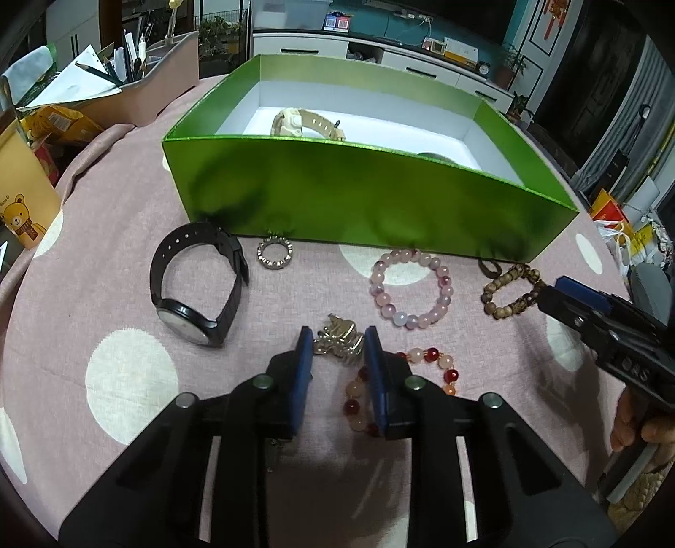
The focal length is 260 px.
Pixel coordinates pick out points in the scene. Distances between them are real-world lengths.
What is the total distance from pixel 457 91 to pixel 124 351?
15.51 inches

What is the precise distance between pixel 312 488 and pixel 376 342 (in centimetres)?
8.1

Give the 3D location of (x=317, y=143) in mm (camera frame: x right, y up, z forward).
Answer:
(-9, 54, 104)

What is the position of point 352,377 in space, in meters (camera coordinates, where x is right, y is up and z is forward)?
(0.007, -0.056, 0.124)

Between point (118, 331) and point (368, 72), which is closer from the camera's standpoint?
point (118, 331)

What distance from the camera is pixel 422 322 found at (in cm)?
14.2

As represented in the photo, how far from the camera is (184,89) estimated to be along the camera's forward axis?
282 mm

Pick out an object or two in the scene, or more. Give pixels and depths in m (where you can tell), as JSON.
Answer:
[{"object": "black watch", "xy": [184, 321], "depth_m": 0.098}, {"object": "red-and-peach bead bracelet", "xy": [431, 355]}, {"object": "green box", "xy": [371, 198], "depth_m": 0.133}, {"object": "small stone-set ring", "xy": [275, 252]}, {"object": "beige watch", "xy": [291, 122], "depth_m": 0.176}, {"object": "pink bead bracelet", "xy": [401, 317]}]

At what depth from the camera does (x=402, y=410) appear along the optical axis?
0.221 ft

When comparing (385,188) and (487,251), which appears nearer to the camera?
(385,188)

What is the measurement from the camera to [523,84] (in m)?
1.514

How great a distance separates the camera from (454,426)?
0.055 meters

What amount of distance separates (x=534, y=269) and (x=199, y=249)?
262mm

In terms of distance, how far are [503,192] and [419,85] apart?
201mm

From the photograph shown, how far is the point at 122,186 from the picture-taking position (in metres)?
0.169

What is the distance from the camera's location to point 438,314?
146 mm

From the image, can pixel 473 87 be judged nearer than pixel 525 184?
No

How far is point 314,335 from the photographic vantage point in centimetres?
13.3
